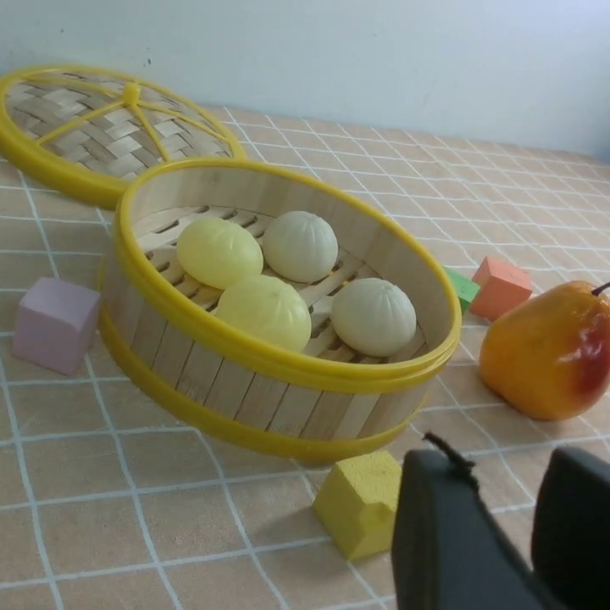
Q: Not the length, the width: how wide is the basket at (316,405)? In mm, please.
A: 197 mm
